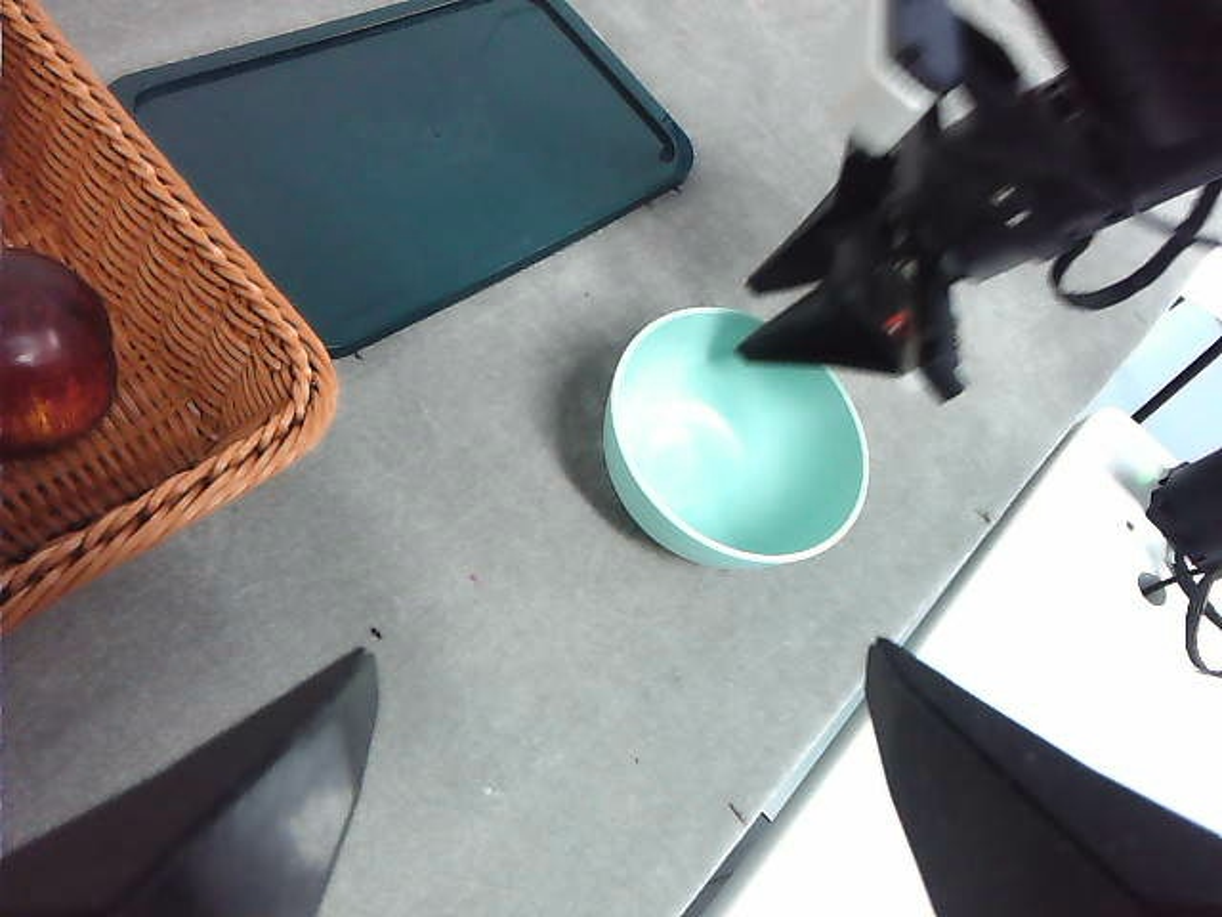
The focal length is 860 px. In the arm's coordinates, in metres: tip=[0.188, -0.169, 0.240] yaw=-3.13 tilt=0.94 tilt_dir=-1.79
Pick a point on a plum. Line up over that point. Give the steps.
Plum: at (50, 348)
Spot straight below the gripper: (441, 861)
Gap right in the image: about -0.143 m
Gap up in the image: about 0.133 m
Image right, in the arm's axes = (cos(yaw), sin(yaw)) = (cos(-3.13), sin(-3.13)) = (-1.000, -0.012)
Image up, in the arm's axes = (-sin(yaw), cos(yaw)) = (0.012, -1.000)
Move = gap right * image right + gap up * image up = -0.143 * (-1.000, -0.012) + 0.133 * (0.012, -1.000) = (0.145, -0.131) m
New position = tip + move = (0.188, -0.169) + (0.145, -0.131) = (0.333, -0.300) m
Length of the move = sqrt(0.145^2 + (-0.131)^2) = 0.195 m
Lined up to begin with (within 0.02 m)? 0.195 >= 0.02, so no
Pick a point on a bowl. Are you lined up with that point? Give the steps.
Bowl: at (736, 440)
Spot straight below the gripper: (441, 861)
Gap right in the image: about 0.123 m
Gap up in the image: about 0.194 m
Image right, in the arm's axes = (cos(yaw), sin(yaw)) = (cos(-3.13), sin(-3.13)) = (-1.000, -0.012)
Image up, in the arm's axes = (-sin(yaw), cos(yaw)) = (0.012, -1.000)
Move = gap right * image right + gap up * image up = 0.123 * (-1.000, -0.012) + 0.194 * (0.012, -1.000) = (-0.121, -0.195) m
New position = tip + move = (0.188, -0.169) + (-0.121, -0.195) = (0.067, -0.364) m
Length of the move = sqrt((-0.121)^2 + (-0.195)^2) = 0.229 m
Lined up (within 0.02 m)? 0.229 >= 0.02, so no
